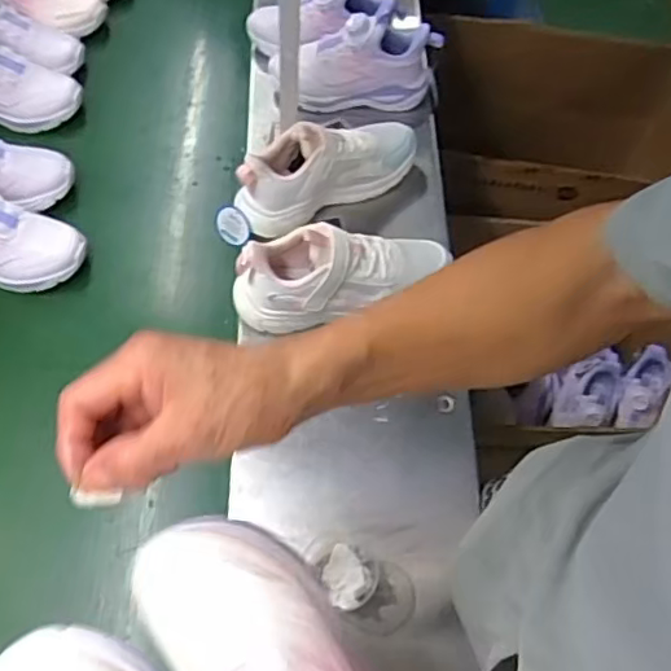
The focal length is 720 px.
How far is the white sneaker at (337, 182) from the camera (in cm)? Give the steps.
Opposite edges: (234, 203), (413, 129)
Real size across the line of sight ~ 22.0 cm
Apparent size = sqrt((413 - 234)**2 + (203 - 129)**2) = 194 px
Depth = focal length * real size / apparent size = 720 * 22.0 / 194 = 81.6 cm
